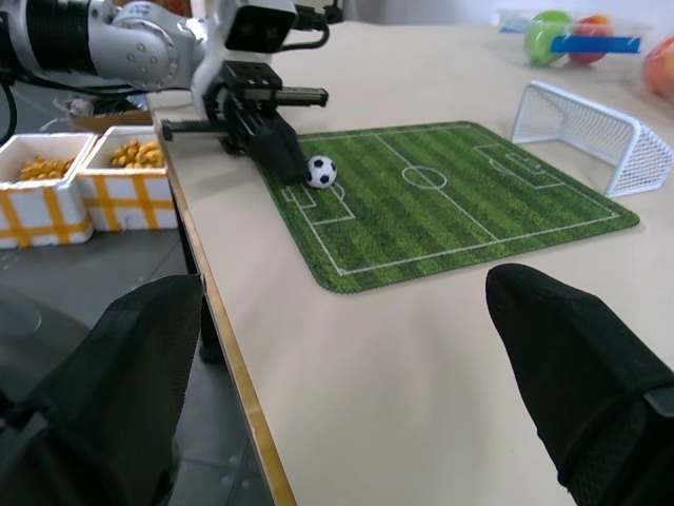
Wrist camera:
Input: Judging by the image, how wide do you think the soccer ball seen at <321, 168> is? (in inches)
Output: 0.7 inches wide.
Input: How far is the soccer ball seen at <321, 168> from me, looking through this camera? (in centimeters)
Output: About 28.1 centimeters from the camera.
